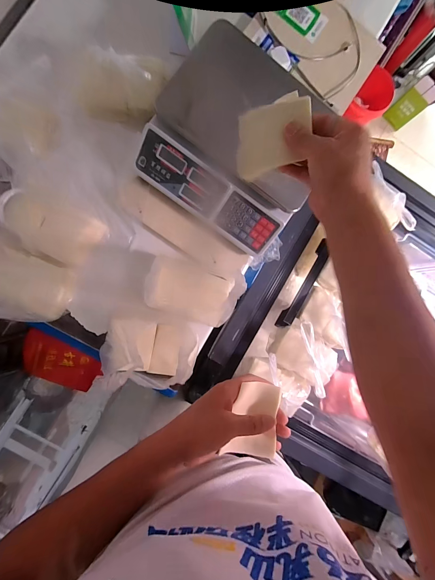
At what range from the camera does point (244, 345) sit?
2.147 feet

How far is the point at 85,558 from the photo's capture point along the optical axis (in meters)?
0.275

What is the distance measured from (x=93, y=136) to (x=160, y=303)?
0.389 meters

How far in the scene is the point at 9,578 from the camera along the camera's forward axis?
25.2 centimetres

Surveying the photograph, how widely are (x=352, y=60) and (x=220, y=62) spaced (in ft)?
1.329

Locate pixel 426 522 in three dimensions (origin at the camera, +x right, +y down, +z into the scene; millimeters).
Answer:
(170, 189, 207)

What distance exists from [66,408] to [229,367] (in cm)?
114.1

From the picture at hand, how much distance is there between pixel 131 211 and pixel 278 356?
1.560ft

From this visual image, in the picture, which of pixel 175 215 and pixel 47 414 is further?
pixel 47 414

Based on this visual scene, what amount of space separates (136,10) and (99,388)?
1.480 meters

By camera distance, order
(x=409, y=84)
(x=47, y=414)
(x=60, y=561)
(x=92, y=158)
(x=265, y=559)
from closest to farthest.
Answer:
(x=265, y=559)
(x=60, y=561)
(x=92, y=158)
(x=47, y=414)
(x=409, y=84)

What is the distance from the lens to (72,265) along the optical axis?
518 millimetres

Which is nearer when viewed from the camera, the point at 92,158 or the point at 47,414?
the point at 92,158

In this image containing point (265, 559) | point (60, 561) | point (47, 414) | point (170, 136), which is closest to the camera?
point (265, 559)

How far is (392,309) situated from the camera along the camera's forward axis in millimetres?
251

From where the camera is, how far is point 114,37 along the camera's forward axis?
0.646 metres

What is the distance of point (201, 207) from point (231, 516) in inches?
19.39

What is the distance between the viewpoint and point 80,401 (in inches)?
52.04

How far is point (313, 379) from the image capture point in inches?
24.29

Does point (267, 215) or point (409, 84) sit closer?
point (267, 215)

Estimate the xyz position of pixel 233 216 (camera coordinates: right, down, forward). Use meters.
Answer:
(0.034, -0.151, 0.523)

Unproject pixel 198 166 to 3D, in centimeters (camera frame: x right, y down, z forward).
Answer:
(-3.6, -23.8, 49.1)

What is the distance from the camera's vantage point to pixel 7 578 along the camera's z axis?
25.2 centimetres
